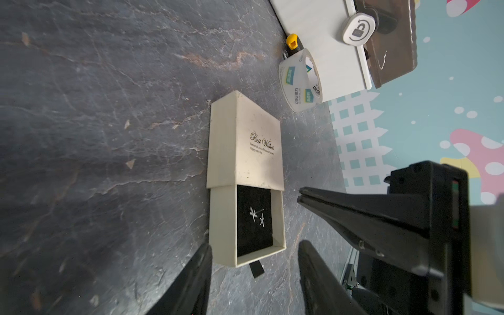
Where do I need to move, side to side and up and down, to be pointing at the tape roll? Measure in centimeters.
Right 7.9 cm, up 6.4 cm
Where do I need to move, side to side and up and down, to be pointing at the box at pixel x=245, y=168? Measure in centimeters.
Left 0.7 cm, up 1.0 cm
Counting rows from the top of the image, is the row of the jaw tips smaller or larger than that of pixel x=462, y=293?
Smaller
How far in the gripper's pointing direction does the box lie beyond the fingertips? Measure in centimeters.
About 6.4 cm
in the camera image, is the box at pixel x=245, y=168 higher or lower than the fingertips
Higher
